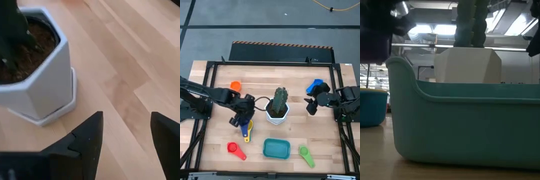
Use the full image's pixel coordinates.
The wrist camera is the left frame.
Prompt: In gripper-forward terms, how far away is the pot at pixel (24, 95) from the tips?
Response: ~6.4 centimeters

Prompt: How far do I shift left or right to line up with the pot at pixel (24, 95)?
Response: 10.7 centimeters to the left

